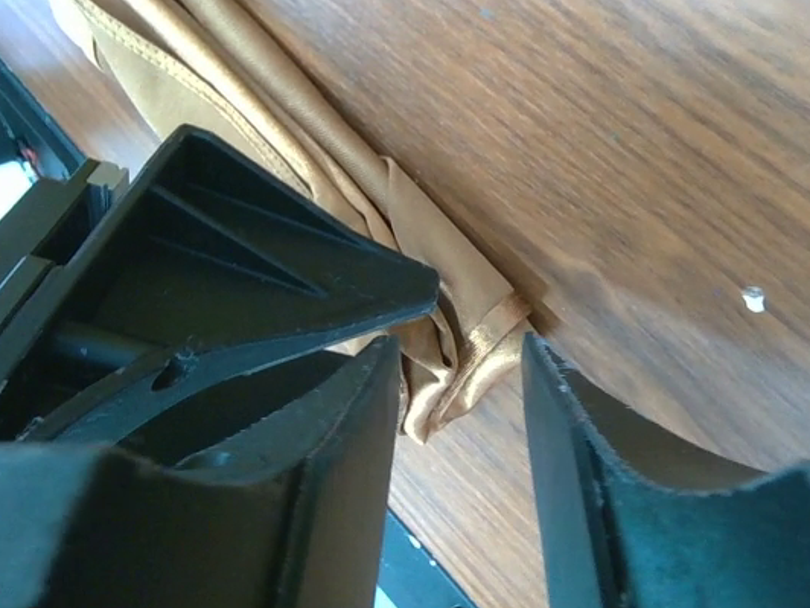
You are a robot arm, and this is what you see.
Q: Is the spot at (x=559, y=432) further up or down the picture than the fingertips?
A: down
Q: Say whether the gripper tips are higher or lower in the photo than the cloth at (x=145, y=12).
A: lower
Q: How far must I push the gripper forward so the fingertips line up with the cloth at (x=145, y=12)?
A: approximately 14.0 cm
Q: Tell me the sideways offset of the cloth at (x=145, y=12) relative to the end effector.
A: 12.1 cm to the left
